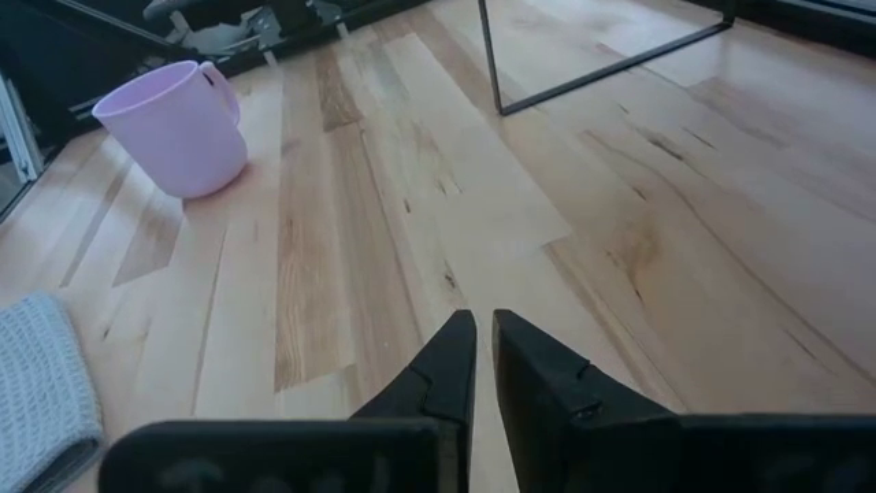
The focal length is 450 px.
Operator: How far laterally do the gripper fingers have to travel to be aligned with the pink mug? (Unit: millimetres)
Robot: Should be 217 mm to the left.
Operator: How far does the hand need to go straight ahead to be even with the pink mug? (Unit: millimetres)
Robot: Still 252 mm.
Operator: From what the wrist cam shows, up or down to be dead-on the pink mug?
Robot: Looks like up.
